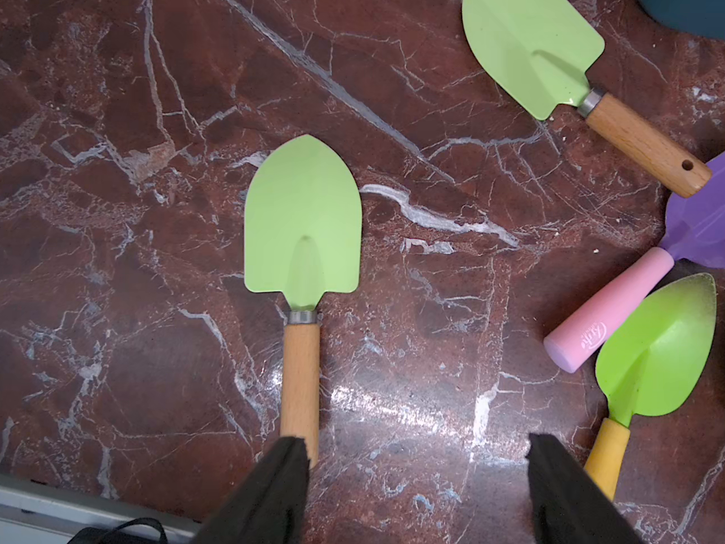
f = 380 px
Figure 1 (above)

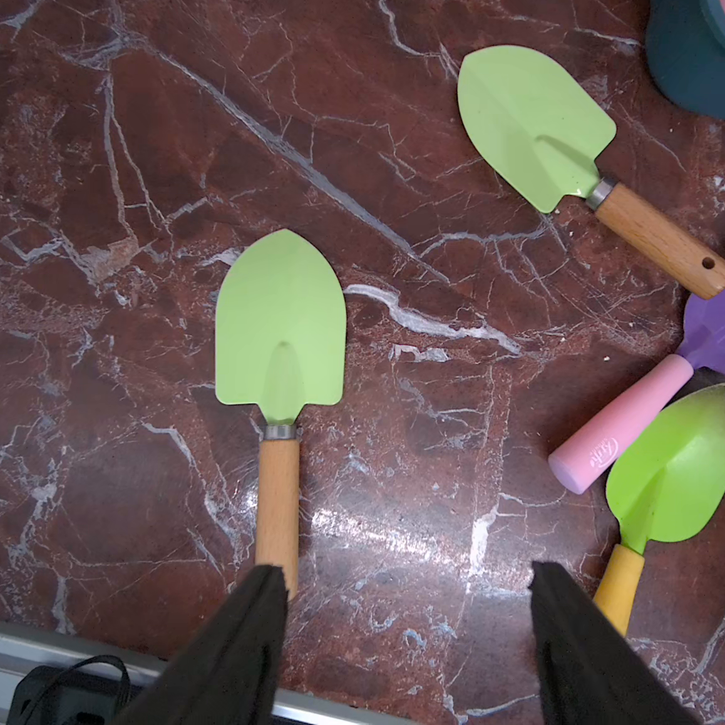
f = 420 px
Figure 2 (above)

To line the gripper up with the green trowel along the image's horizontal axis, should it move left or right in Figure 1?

right

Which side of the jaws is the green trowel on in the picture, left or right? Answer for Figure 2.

right

